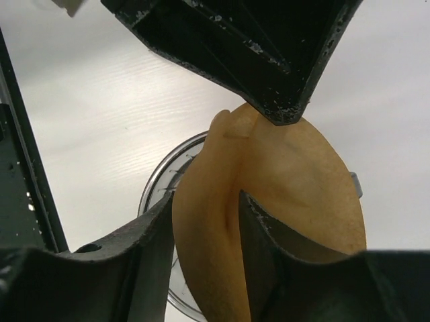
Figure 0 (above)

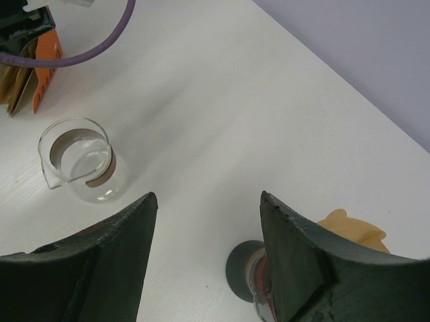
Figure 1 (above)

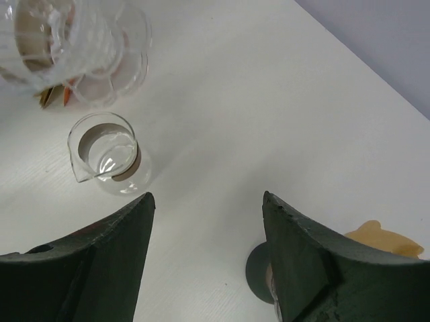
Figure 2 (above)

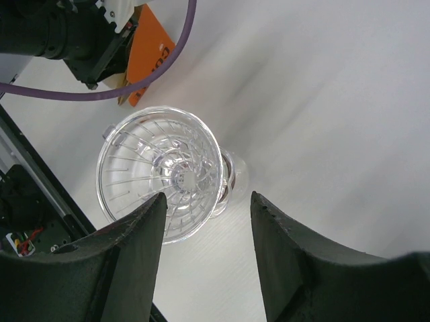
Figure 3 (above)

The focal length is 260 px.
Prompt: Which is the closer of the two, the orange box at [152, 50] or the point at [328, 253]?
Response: point at [328, 253]

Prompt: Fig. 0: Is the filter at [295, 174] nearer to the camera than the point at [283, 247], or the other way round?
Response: point at [283, 247]

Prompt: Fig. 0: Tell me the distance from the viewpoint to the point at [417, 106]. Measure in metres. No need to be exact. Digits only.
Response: 0.32

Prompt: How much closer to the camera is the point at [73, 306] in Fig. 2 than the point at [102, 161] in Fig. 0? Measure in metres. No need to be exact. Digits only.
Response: 0.28

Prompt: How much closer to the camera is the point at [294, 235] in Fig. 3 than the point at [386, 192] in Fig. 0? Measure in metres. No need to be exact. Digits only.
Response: 0.24

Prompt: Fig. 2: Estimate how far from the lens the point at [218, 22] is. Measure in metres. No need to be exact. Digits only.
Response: 0.51

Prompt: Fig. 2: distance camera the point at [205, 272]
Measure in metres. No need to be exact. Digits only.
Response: 0.39

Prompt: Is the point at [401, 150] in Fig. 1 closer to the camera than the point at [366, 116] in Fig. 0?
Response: no

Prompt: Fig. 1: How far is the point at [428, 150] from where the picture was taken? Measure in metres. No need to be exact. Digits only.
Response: 0.55

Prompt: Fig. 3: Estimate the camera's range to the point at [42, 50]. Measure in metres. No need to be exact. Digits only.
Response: 0.24

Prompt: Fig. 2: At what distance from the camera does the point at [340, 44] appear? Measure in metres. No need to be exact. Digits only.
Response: 0.53

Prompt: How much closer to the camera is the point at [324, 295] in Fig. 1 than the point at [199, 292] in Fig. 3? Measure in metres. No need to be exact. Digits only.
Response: 0.33

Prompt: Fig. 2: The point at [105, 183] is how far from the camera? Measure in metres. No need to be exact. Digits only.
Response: 0.40

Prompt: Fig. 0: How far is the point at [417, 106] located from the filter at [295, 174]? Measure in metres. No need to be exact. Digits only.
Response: 0.28

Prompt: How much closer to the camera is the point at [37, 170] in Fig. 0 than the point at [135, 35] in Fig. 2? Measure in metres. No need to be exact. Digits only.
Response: 0.12

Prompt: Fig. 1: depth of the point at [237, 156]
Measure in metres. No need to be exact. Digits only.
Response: 0.46

